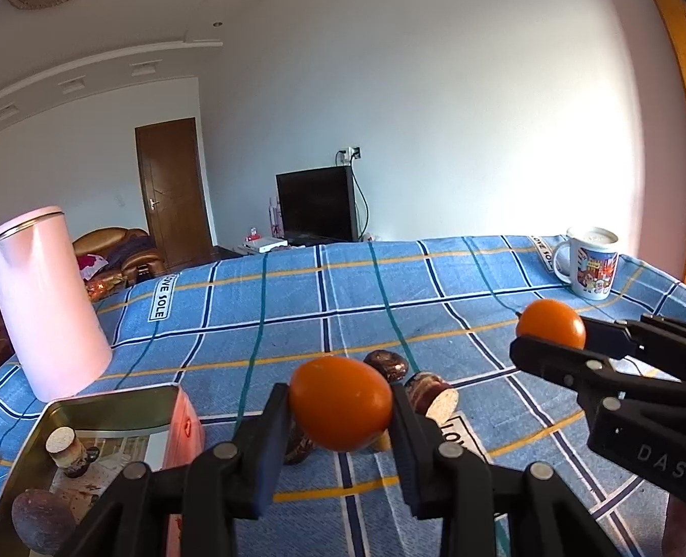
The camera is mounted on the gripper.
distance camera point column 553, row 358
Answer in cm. Somewhere near 11.0 cm.
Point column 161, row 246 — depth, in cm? Estimated at 372.4 cm.
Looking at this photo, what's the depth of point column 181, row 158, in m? 3.677 m from the camera.
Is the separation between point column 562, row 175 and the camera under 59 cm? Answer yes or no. no
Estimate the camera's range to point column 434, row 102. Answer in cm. Roughly 124.4 cm from the viewpoint.
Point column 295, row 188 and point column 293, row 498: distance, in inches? Around 78.2 in, point to point.
